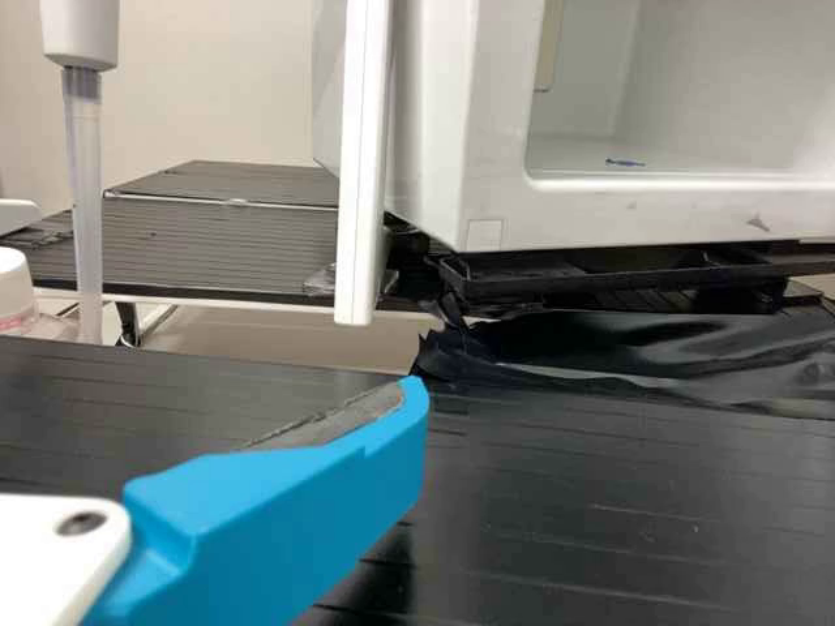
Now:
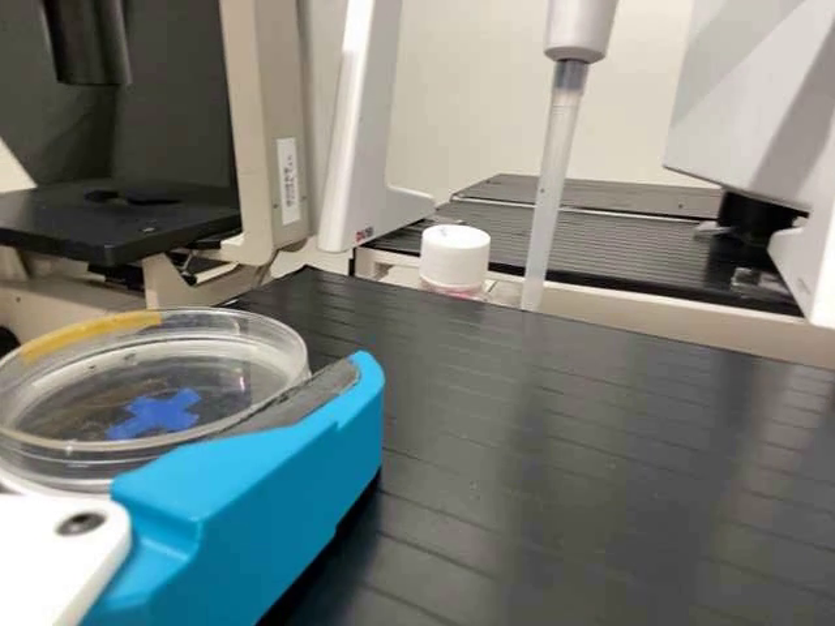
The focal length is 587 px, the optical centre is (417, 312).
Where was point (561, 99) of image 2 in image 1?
[75, 109]
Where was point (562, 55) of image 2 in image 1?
[64, 62]
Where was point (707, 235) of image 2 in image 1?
hidden
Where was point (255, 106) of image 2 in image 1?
out of view
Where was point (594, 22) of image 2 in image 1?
[87, 29]
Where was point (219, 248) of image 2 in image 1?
out of view
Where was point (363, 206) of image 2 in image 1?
out of view
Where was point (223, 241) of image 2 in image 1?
out of view
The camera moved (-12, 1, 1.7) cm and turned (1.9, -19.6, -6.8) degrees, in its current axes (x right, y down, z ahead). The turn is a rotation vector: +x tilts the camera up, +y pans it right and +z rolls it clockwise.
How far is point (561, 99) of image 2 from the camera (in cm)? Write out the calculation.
Same point in image 1: (75, 109)
Lens distortion: small
With the camera's turn undone = (75, 109) rotated by (-1.9, 19.6, 6.8) degrees = (330, 129)
Parallax in x = 330 − 561 = -231 px
Pixels from centre = 330 − 417 = -87 px
Depth = (focal length × move right − pixels from centre × move ahead) ÷ parallax = (587 × (-12) − (-87) × 1.7) ÷ (-231) = (-7044 − (-147.9)) ÷ (-231) = -6896.1 ÷ (-231) = 29.9 cm
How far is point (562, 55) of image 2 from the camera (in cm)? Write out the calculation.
Same point in image 1: (64, 62)
Lens distortion: small
With the camera's turn undone = (64, 62) rotated by (-1.9, 19.6, 6.8) degrees = (326, 89)
Parallax in x = 326 − 562 = -236 px
Pixels from centre = 326 − 417 = -91 px
Depth = (focal length × move right − pixels from centre × move ahead) ÷ parallax = (587 × (-12) − (-91) × 1.7) ÷ (-236) = (-7044 − (-154.7)) ÷ (-236) = -6889.3 ÷ (-236) = 29.2 cm
